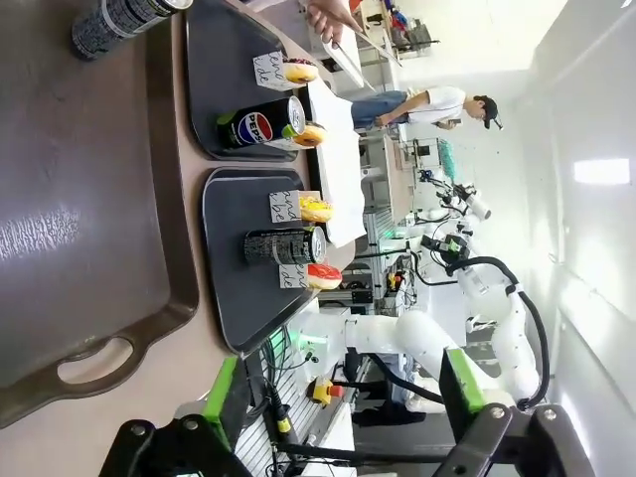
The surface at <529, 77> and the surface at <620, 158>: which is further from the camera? surface at <529, 77>
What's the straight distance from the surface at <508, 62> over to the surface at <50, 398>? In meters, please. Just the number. 4.74
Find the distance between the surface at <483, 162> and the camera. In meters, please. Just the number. 4.02
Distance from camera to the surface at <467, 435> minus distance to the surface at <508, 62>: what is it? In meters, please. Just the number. -3.45
